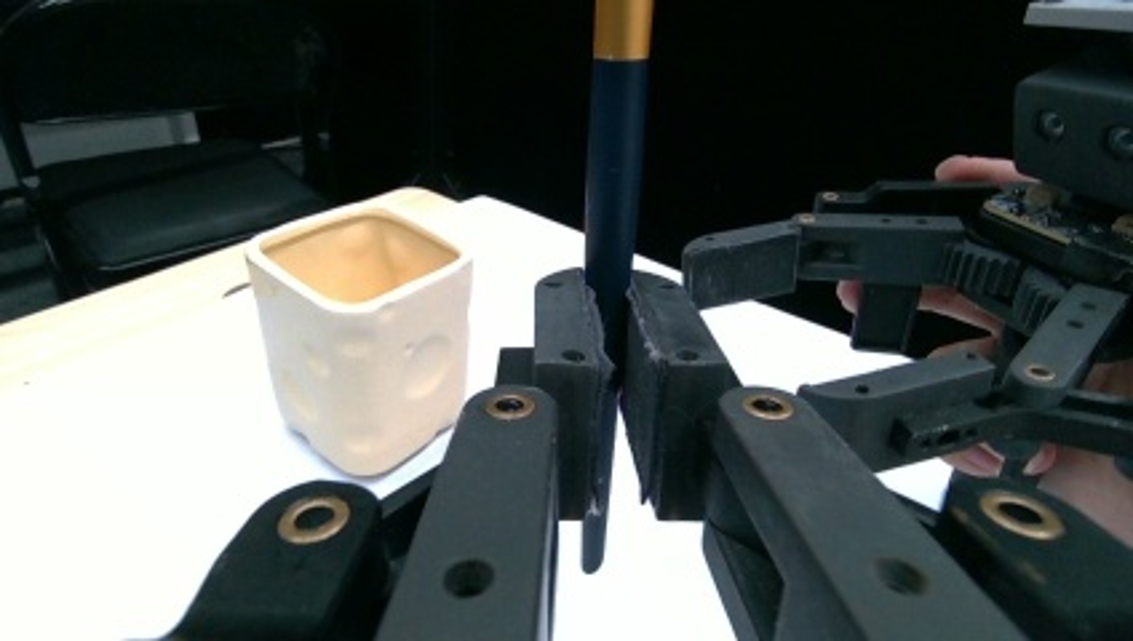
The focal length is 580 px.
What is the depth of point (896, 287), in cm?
18.8
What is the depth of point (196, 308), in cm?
41.9
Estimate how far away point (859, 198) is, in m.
0.199
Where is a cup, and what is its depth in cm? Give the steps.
Location: (359, 276)
Edge pixels: (347, 206), (400, 462)
Span in pixels = √((400 − 347)² + (462 − 206)²) = 261 px
True span ≈ 13.3 cm
Depth = focal length × true span / span in pixels = 580 × 13.3 / 261 = 29.6 cm
